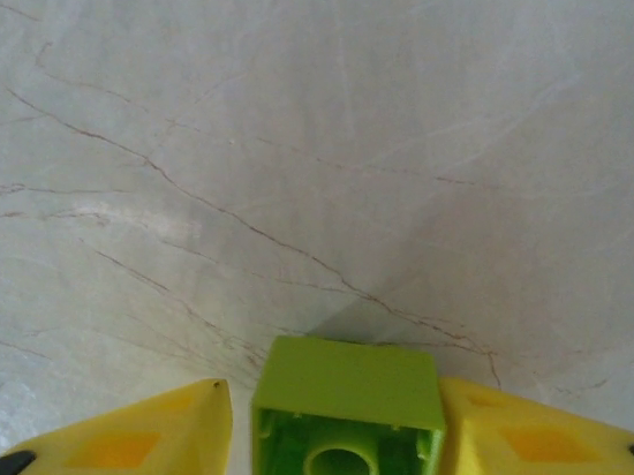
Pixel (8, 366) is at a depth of 110 mm.
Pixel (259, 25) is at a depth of 73 mm.
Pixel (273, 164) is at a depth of 82 mm.
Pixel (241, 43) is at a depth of 75 mm.
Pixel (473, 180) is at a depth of 79 mm.
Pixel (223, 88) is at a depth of 78 mm.
